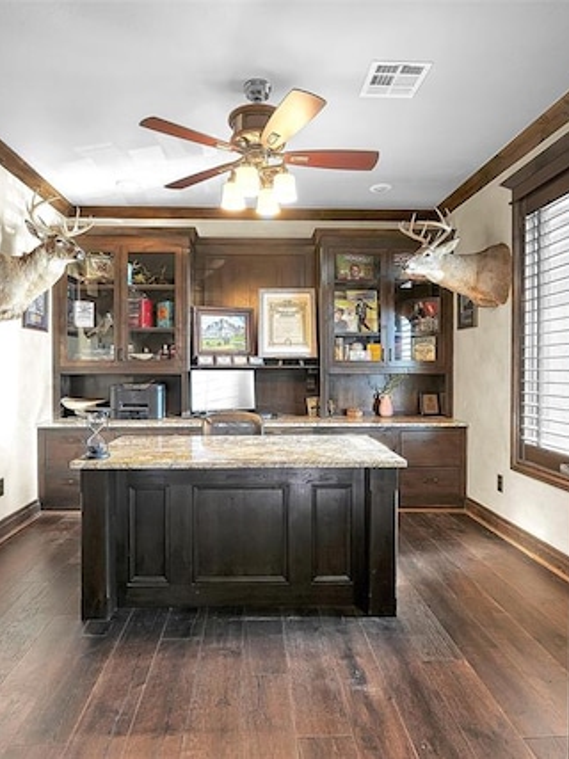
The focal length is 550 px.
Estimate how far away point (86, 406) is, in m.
4.84
